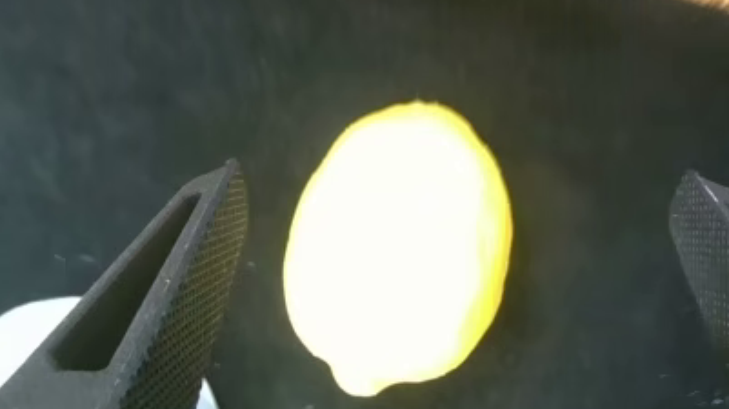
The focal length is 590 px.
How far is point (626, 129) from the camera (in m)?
0.201
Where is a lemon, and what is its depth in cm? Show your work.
Pixel: (397, 248)
Edges: (361, 117), (432, 379)
Span in pixels = sqrt((432 - 361)**2 + (379 - 117)**2) = 271 px
Actual span ~ 7.8 cm
Depth = focal length * actual span / span in pixels = 590 * 7.8 / 271 = 17.0 cm
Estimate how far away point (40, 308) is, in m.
0.211
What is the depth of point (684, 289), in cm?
20.5
